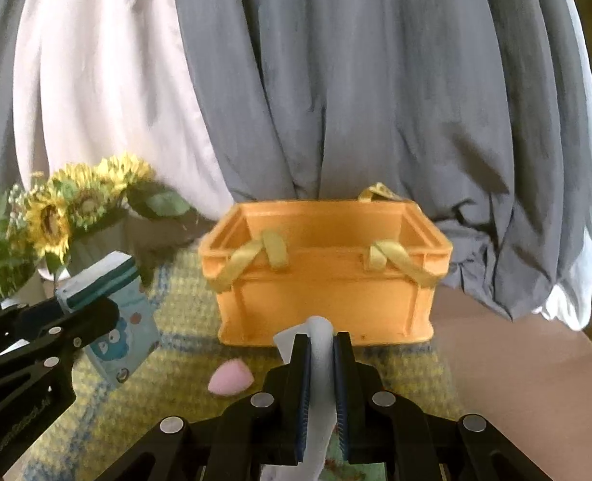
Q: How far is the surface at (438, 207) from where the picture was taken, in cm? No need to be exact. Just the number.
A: 50
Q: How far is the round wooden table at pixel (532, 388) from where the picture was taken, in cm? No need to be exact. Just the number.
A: 25
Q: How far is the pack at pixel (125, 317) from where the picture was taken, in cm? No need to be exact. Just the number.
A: 15
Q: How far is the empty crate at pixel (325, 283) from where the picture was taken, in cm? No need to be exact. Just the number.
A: 33
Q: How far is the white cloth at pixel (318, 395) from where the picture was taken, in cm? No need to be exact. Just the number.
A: 10
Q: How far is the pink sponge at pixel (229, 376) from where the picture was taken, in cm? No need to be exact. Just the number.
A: 29
